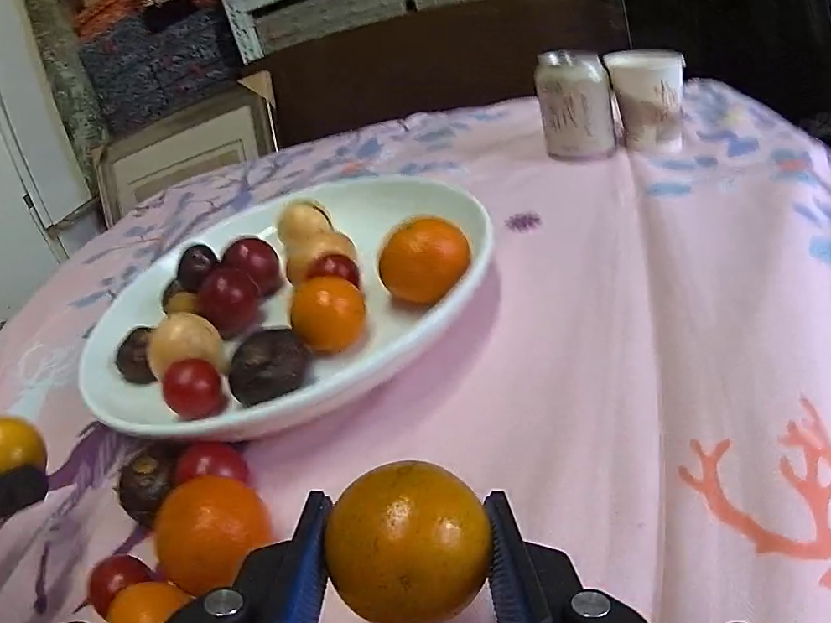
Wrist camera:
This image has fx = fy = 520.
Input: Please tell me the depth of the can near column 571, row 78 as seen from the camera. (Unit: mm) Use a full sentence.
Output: From the lens, the can near column 571, row 78 is about 356 mm away.
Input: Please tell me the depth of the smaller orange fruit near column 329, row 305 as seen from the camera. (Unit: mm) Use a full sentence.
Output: From the lens, the smaller orange fruit near column 329, row 305 is about 238 mm away.
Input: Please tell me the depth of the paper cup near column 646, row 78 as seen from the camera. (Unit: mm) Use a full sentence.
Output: From the lens, the paper cup near column 646, row 78 is about 339 mm away.
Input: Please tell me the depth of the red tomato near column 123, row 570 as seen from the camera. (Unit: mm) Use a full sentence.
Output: From the lens, the red tomato near column 123, row 570 is about 160 mm away.
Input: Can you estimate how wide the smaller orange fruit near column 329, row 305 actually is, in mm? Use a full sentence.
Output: The real width of the smaller orange fruit near column 329, row 305 is roughly 36 mm.
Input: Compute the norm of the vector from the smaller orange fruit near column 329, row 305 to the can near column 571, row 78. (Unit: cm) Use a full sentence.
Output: The straight-line distance between the smaller orange fruit near column 329, row 305 and the can near column 571, row 78 is 29.5 cm.
